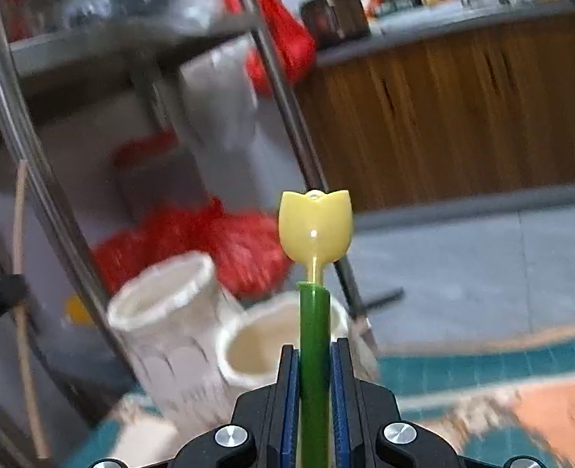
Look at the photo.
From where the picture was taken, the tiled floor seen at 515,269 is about 113 cm away.
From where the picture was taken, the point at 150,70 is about 91 cm away.
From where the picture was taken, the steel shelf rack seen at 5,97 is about 33 cm away.
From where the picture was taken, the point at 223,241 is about 65 cm away.
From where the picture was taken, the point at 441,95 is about 136 cm away.
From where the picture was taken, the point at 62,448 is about 63 cm away.
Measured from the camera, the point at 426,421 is 24 cm away.
